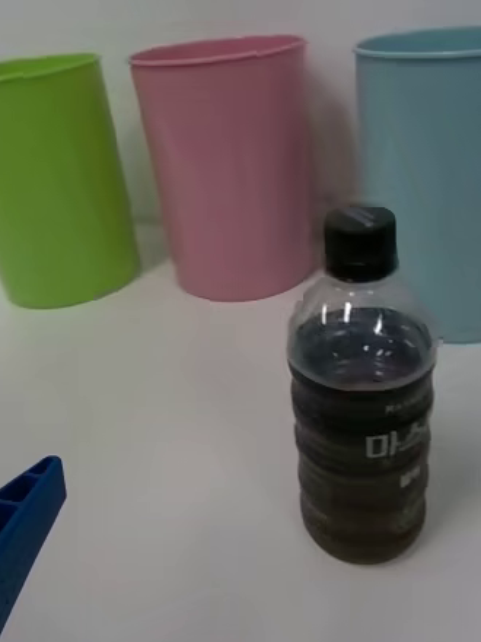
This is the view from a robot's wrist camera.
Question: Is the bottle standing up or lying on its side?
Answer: The bottle is standing upright.

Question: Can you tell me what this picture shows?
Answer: A bottle of dark liquid with a black cap stands on a white surface in front of green, pink and blue bins, with part of a blue gripper at the left edge.

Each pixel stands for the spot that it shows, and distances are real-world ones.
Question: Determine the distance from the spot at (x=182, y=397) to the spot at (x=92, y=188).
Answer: 23.8 centimetres

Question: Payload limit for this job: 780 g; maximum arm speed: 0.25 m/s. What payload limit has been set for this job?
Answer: 780 g

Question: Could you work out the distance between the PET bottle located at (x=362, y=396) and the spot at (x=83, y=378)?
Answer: 29.6 centimetres

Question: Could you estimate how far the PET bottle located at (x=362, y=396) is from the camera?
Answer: 23.7 centimetres

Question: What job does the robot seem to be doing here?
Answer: It looks like it may be about to pick up a bottle, perhaps to put it in one of the bins.

